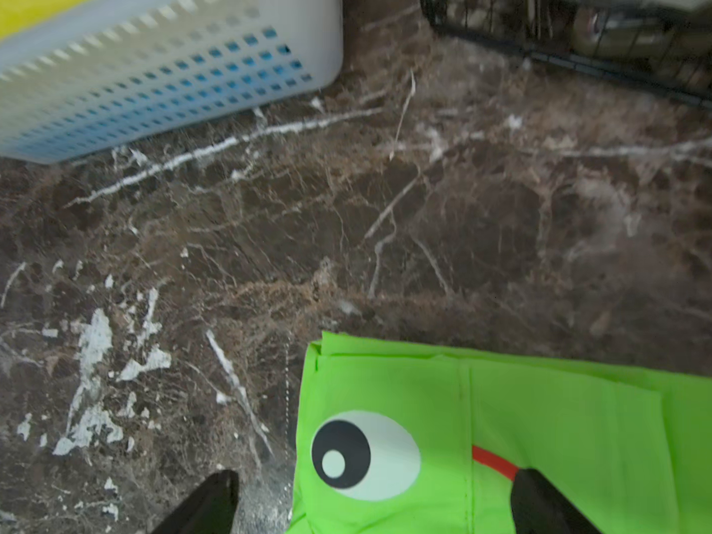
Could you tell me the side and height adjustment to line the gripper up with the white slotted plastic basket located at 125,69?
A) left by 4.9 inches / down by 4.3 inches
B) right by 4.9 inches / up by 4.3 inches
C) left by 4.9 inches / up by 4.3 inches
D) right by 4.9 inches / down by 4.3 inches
C
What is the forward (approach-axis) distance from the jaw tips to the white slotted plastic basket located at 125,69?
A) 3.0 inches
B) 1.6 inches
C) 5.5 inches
C
